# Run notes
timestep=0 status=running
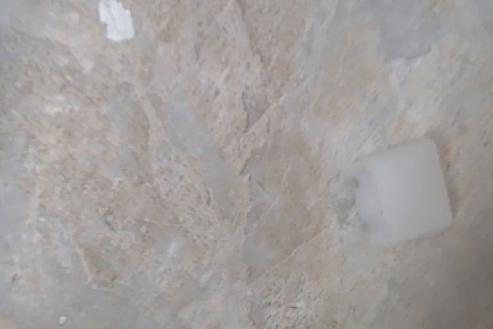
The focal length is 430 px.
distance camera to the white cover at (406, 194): 10 centimeters.
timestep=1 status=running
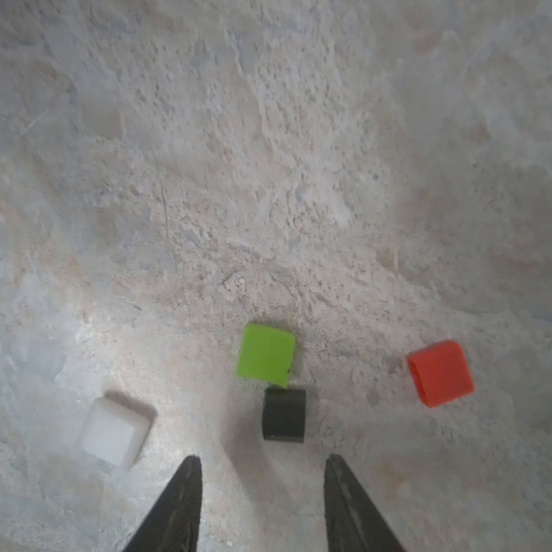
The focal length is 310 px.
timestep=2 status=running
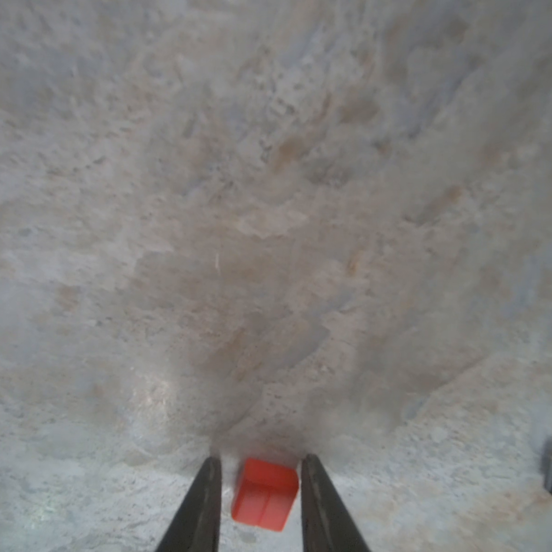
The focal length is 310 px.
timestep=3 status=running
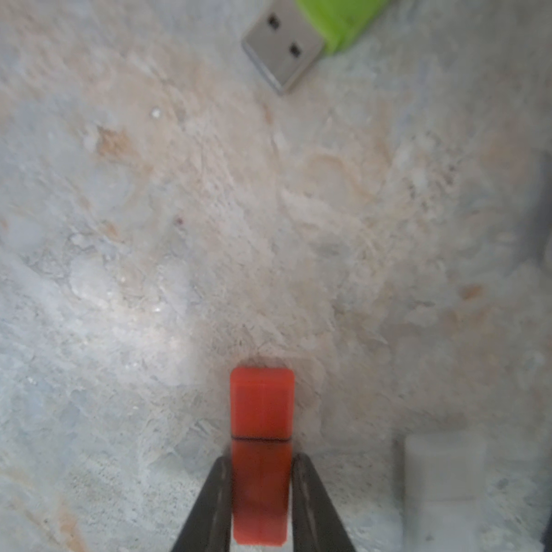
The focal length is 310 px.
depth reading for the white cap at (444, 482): 9 centimeters.
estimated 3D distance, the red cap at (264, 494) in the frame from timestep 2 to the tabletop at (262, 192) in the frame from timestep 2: 8 centimeters.
